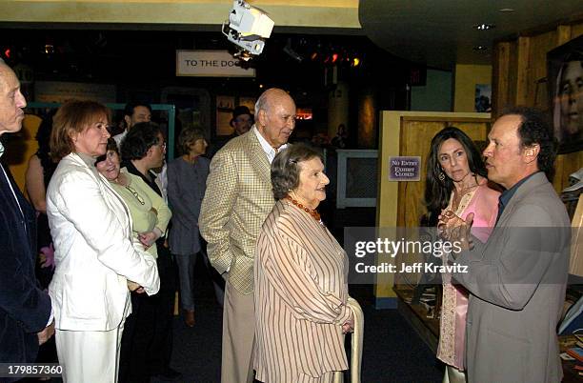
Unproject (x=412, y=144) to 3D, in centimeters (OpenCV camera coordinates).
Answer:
(120, -47, 584)

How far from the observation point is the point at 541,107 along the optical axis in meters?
3.99

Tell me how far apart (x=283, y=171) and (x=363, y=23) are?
128 inches

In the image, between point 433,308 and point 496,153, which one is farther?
point 433,308

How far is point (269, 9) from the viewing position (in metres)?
5.96

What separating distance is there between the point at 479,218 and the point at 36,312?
2017mm

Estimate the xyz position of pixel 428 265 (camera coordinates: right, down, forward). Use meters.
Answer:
(1.28, 0.69, 5.49)

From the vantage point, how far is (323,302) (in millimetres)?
2332

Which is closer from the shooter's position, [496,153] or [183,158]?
[496,153]

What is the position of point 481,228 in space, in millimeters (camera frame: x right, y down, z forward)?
(923, 178, 2855)

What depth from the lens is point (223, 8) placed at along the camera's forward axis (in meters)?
5.99

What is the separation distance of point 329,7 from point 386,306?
3.11m

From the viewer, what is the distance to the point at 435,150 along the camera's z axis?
129 inches

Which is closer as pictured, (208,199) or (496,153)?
(496,153)

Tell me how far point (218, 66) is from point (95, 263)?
5.76 m

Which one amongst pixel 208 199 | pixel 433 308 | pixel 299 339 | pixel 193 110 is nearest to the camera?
pixel 299 339

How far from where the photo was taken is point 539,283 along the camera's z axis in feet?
6.88

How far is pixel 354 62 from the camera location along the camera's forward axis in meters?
10.1

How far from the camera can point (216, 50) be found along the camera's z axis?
7.97 meters

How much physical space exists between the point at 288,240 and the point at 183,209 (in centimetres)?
292

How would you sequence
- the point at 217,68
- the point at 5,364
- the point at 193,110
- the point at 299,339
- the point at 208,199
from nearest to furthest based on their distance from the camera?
the point at 5,364 < the point at 299,339 < the point at 208,199 < the point at 217,68 < the point at 193,110

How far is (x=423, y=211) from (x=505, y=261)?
3826 mm

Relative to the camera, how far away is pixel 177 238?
511cm
